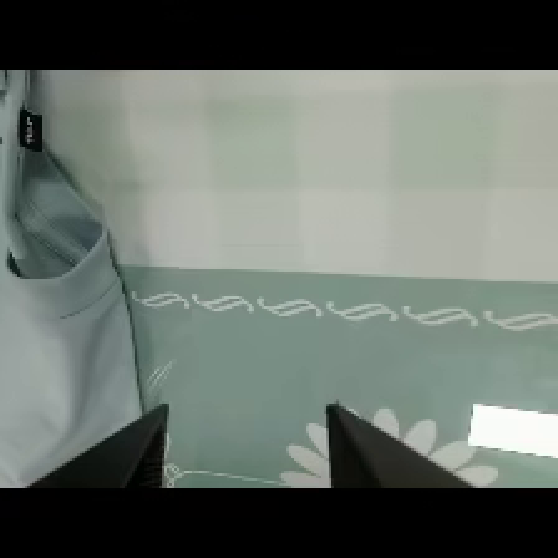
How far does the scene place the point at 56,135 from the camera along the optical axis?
11.21 inches

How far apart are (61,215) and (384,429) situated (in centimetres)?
20.2

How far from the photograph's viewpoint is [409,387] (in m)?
0.29

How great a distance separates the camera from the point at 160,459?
7.23 inches

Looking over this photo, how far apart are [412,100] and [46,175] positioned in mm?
177

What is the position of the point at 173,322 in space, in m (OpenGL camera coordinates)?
(-0.038, -0.006, -0.314)

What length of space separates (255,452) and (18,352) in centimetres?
14.9

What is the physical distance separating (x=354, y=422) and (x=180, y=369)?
166 mm

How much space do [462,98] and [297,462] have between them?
0.21 metres

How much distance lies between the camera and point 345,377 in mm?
296

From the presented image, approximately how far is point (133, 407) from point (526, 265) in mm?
225

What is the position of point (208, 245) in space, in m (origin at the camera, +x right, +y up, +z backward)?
(-0.017, 0.033, -0.286)

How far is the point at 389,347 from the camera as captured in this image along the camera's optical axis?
11.02 inches

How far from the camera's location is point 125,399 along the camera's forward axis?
34.0 centimetres

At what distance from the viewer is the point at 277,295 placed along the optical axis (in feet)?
0.94

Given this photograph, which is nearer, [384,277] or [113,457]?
[113,457]

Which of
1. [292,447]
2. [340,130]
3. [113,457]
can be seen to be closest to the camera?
[113,457]

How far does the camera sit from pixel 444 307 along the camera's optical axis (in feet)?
0.86

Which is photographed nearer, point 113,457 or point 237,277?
point 113,457

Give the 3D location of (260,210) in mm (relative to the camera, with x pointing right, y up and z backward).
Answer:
(8, 47, -269)

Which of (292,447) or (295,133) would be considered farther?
(292,447)

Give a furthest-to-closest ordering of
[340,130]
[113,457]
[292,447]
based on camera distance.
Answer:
[292,447] > [340,130] > [113,457]

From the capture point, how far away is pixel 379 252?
0.852ft
